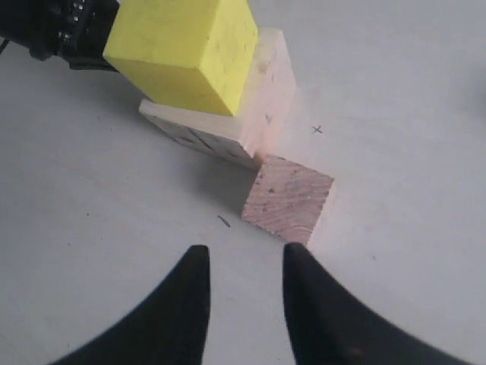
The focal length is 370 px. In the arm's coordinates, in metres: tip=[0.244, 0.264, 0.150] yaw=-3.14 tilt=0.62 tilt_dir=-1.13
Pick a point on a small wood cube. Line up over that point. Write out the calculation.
Small wood cube: pixel (289, 195)
Where the gripper would land: (304, 257)
Offset right in the picture ≈ -0.003 m
Offset up in the picture ≈ 0.040 m
Picture right, in the arm's axes = (cos(yaw), sin(yaw)) = (cos(-3.14), sin(-3.14)) = (-1.000, -0.002)
Picture up, in the arm's axes = (-sin(yaw), cos(yaw)) = (0.002, -1.000)
Move = offset right × picture right + offset up × picture up = -0.003 × (-1.000, -0.002) + 0.040 × (0.002, -1.000) = (0.003, -0.040) m
Target = tip + move = (0.244, 0.264) + (0.003, -0.040) = (0.247, 0.224) m
Distance to move = √(0.003² + (-0.040)²) = 0.040 m
Already lined up (within 0.02 m)? 0.040 ≥ 0.02, so no
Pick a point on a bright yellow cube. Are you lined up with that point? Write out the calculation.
Bright yellow cube: pixel (184, 51)
Where the gripper would land: (304, 257)
Offset right in the picture ≈ -0.043 m
Offset up in the picture ≈ 0.102 m
Picture right, in the arm's axes = (cos(yaw), sin(yaw)) = (cos(-3.14), sin(-3.14)) = (-1.000, -0.002)
Picture up, in the arm's axes = (-sin(yaw), cos(yaw)) = (0.002, -1.000)
Move = offset right × picture right + offset up × picture up = -0.043 × (-1.000, -0.002) + 0.102 × (0.002, -1.000) = (0.043, -0.102) m
Target = tip + move = (0.244, 0.264) + (0.043, -0.102) = (0.287, 0.162) m
Distance to move = √(0.043² + (-0.102)²) = 0.111 m
Lined up (within 0.02 m)? 0.111 ≥ 0.02, so no
